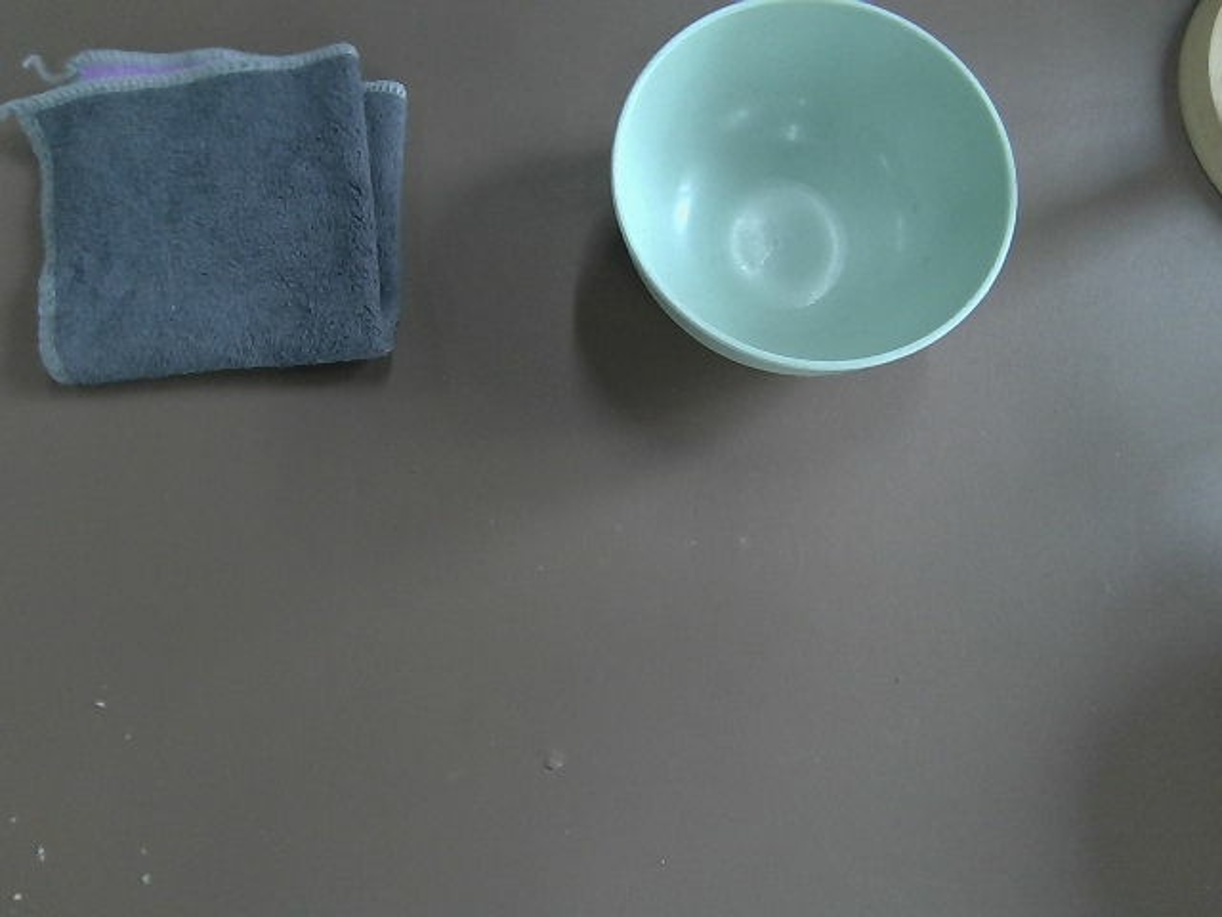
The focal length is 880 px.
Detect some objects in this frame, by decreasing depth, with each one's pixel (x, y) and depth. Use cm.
1. light green bowl: [802, 186], 34.0 cm
2. gray cloth: [203, 211], 32.9 cm

